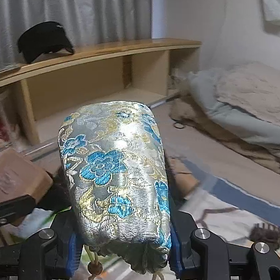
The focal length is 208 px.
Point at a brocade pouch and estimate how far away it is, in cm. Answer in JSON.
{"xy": [116, 180], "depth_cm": 8.4}
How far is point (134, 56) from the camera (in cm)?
108.0
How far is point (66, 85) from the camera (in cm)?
89.8
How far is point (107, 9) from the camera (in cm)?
93.8
